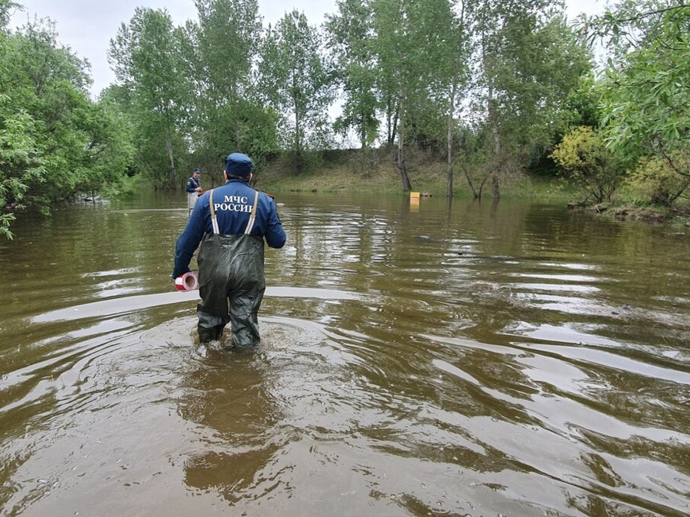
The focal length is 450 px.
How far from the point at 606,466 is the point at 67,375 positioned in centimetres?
420

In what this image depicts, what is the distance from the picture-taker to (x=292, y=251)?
10.6 meters

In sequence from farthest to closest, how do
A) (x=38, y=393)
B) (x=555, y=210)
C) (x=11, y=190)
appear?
(x=555, y=210)
(x=11, y=190)
(x=38, y=393)

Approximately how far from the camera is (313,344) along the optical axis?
479 centimetres

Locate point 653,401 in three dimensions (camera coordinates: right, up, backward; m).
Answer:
(2.48, -1.15, -3.83)

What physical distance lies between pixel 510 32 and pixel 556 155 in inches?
328

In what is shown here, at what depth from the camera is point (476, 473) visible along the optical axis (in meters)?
2.75

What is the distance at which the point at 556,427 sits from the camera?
3358 mm

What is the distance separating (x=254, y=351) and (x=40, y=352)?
2.16 metres

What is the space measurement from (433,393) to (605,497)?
138cm

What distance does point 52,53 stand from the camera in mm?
17504

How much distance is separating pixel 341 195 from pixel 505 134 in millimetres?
13133

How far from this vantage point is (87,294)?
6.39 m

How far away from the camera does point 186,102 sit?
40.5 m

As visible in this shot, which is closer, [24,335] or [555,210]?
[24,335]

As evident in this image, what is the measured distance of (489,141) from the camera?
28679 mm

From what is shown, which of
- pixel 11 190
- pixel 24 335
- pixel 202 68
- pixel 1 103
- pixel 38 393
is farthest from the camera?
pixel 202 68

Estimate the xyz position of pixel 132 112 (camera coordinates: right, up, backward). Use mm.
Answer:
(-21112, 14432, -42828)

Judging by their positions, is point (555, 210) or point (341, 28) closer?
point (555, 210)

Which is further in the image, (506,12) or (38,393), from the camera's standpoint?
(506,12)

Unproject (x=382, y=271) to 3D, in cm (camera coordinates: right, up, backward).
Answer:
(69, -24, -856)

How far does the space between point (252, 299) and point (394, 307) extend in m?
2.42

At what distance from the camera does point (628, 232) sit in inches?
596
